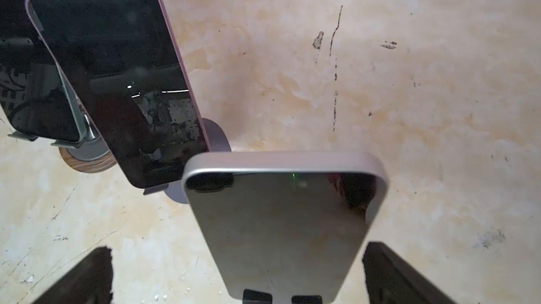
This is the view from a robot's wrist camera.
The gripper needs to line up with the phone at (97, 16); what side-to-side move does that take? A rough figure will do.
Probably 8 centimeters to the left.

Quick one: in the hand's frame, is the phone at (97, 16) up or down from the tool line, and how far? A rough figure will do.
Move 7 centimeters up.

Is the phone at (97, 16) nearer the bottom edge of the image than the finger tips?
No.

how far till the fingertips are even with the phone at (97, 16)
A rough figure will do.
I'd say 9 centimeters.

